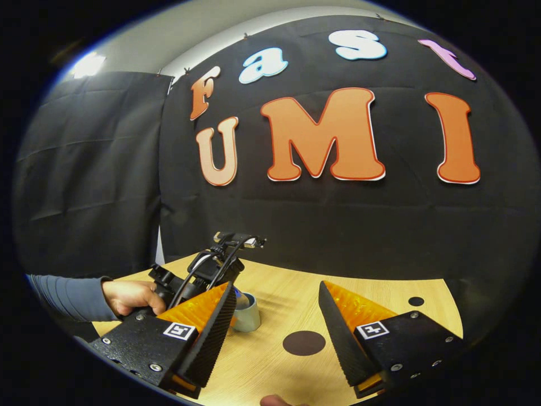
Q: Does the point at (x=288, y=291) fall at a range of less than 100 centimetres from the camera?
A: Yep
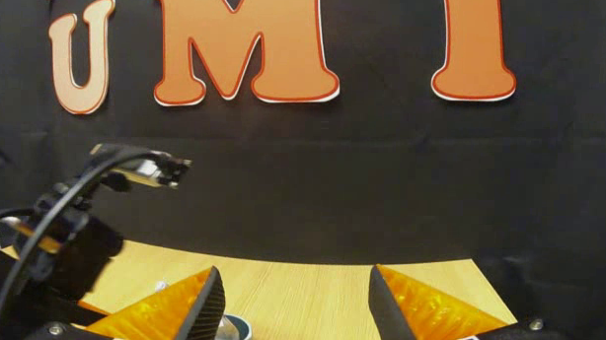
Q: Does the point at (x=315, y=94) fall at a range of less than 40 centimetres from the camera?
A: Nope
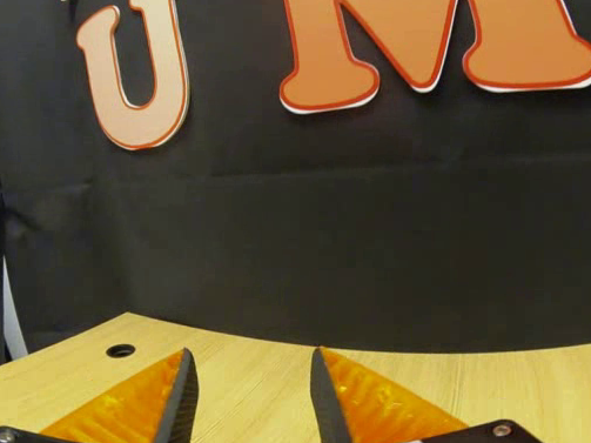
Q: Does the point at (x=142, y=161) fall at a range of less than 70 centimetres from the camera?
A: Yep
